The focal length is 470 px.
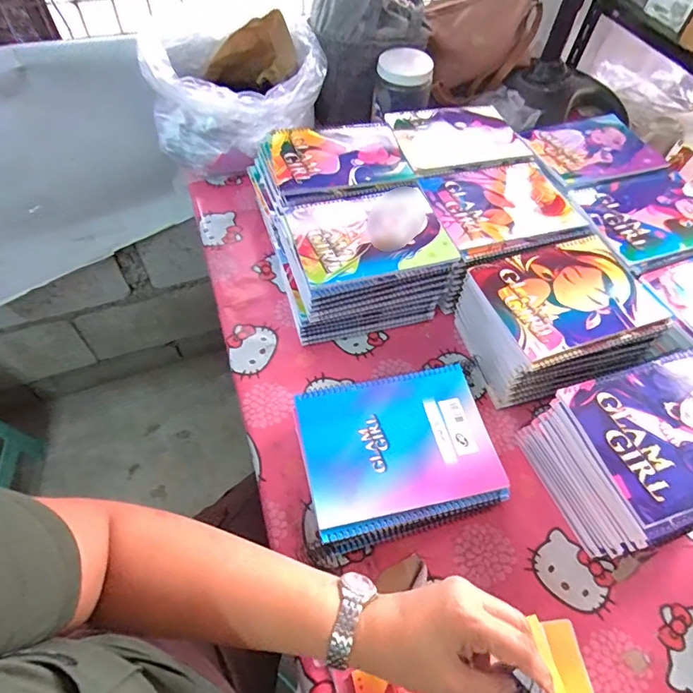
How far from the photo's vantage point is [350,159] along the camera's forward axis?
700 millimetres

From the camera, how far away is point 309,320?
0.61 m

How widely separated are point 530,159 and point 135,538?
728 mm

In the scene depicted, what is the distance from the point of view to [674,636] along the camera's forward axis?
482 millimetres

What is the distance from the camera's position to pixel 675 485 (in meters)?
0.45

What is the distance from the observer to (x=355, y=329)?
2.172 feet

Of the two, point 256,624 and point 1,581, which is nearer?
point 1,581

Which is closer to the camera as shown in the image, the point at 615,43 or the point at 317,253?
the point at 317,253

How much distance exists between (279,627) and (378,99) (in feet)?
2.76

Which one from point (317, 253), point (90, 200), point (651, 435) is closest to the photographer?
point (651, 435)

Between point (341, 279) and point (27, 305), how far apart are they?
83.7cm

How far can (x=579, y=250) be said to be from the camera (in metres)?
0.62

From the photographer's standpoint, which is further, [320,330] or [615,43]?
[615,43]

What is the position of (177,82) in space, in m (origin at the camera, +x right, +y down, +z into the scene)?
(-0.267, -0.417, 0.739)

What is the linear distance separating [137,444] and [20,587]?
1117mm

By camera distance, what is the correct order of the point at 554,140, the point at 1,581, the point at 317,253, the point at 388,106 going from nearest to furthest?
1. the point at 1,581
2. the point at 317,253
3. the point at 554,140
4. the point at 388,106

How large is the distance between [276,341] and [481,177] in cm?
39.3

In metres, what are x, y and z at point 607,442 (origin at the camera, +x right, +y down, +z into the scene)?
(0.262, 0.097, 0.470)

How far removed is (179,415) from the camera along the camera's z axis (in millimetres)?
1327

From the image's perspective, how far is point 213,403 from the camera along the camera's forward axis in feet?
4.41

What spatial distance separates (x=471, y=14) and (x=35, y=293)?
1052mm

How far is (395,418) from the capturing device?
20.29 inches

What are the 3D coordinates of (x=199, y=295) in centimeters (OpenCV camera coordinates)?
(-38.9, -13.5, 123.8)
